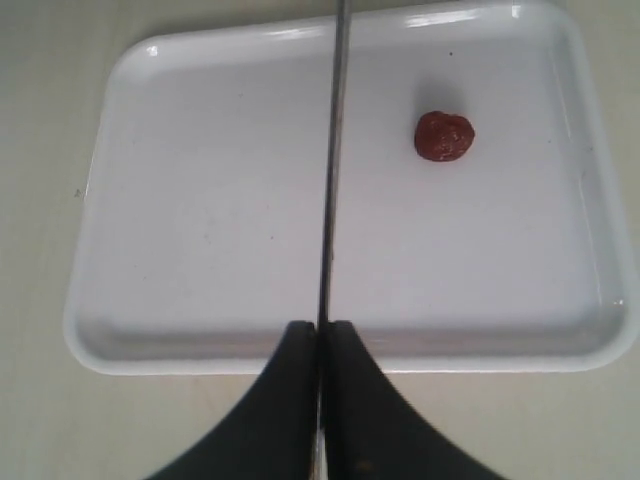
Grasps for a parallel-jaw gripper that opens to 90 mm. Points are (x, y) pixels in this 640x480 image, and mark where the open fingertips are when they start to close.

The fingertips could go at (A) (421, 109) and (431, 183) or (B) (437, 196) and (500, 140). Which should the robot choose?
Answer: A

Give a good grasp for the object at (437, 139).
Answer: [[430, 183], [453, 108]]

